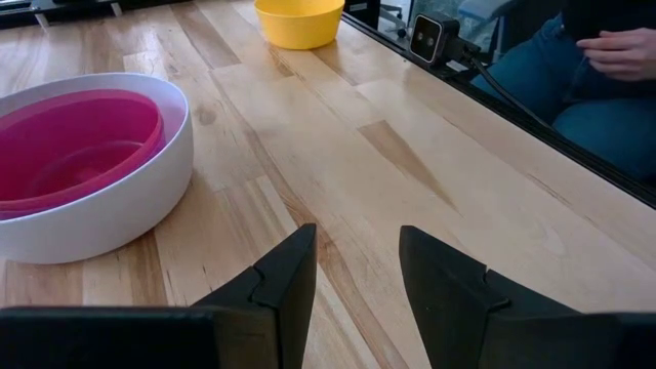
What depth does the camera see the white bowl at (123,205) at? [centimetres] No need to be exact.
around 19 cm
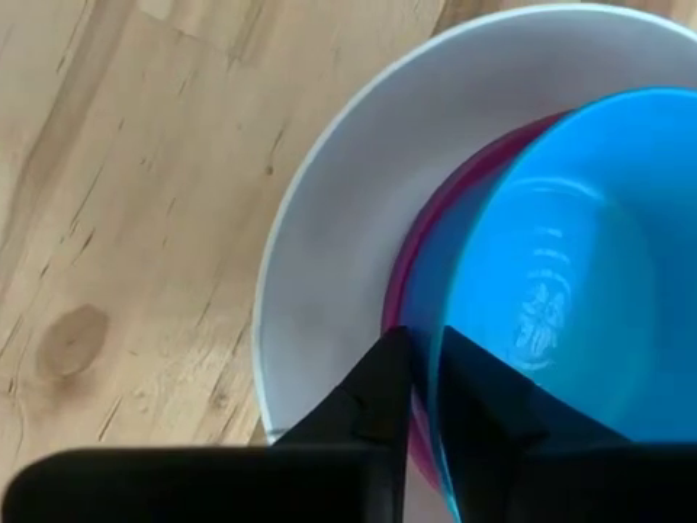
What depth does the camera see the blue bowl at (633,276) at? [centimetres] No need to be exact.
around 14 cm
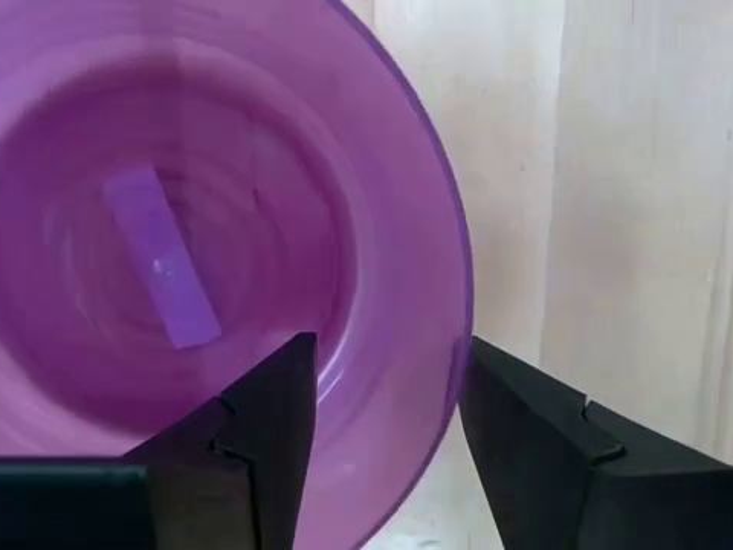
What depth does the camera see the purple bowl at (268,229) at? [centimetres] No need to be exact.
around 12 cm
